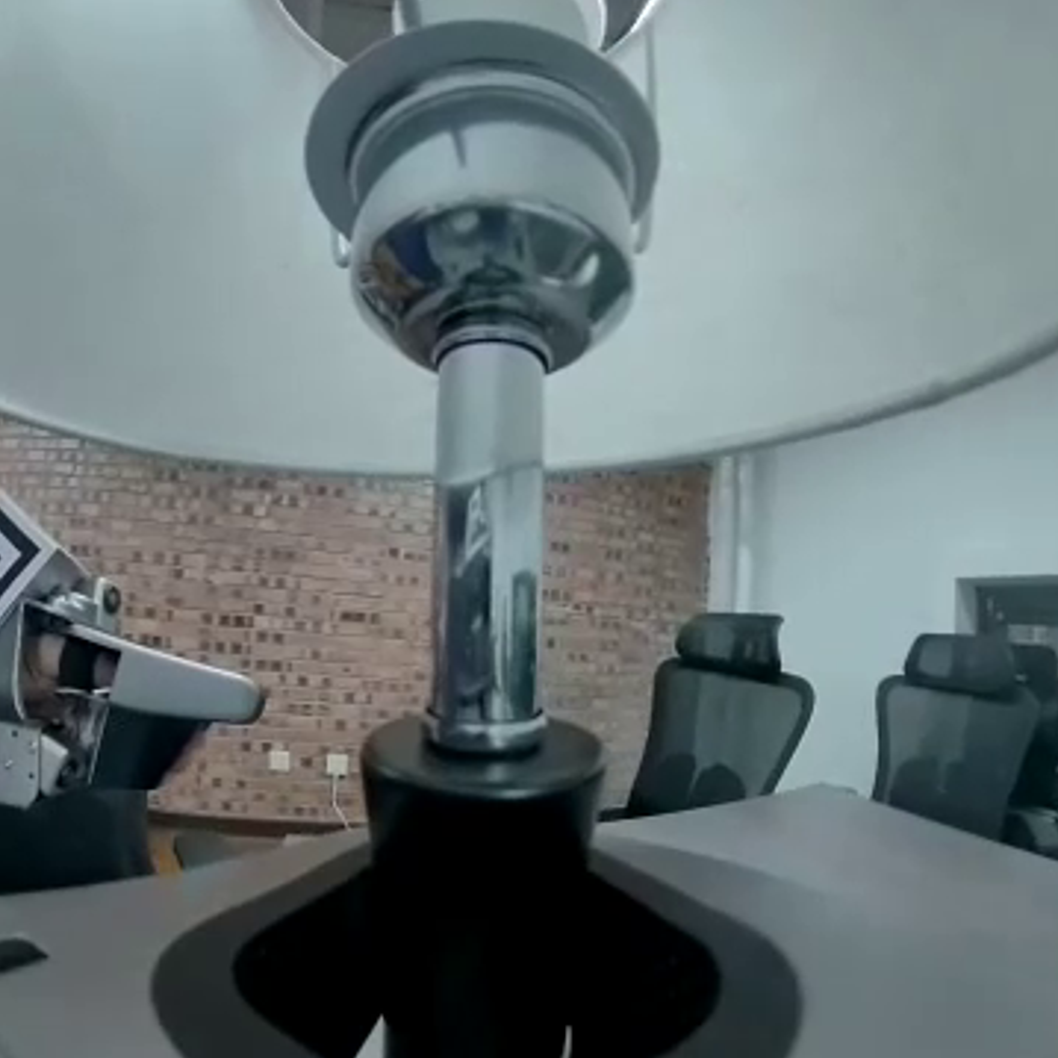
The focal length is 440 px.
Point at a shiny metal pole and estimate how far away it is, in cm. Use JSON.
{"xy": [484, 552], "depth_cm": 6.8}
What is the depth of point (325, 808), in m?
1.82
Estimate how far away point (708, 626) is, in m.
1.22
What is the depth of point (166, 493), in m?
1.66
